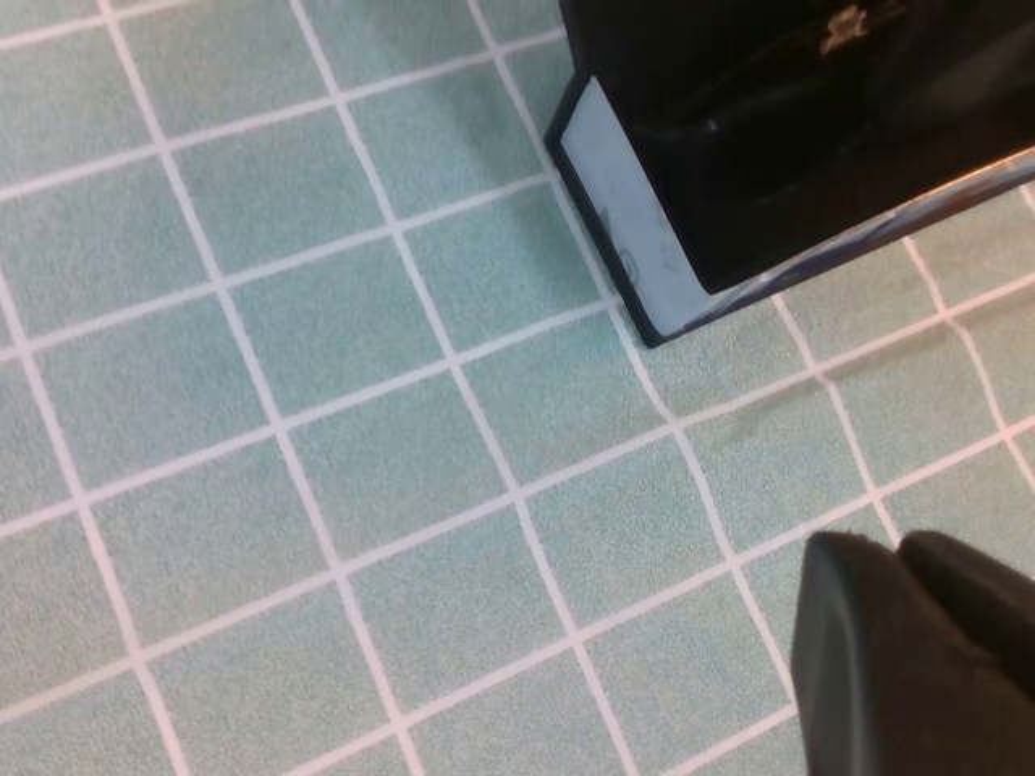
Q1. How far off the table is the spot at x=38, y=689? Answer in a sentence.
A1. The spot at x=38, y=689 is 0.0 cm above the table.

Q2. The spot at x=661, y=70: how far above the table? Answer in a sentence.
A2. Measured up from the table, the spot at x=661, y=70 is at 3.5 cm.

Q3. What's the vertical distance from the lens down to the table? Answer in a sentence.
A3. The lens's height over the table is 24.4 cm.

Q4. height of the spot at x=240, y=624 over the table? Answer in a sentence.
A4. The spot at x=240, y=624 is 0.0 cm above the table.

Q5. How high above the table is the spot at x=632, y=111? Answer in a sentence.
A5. The spot at x=632, y=111 is 3.5 cm above the table.

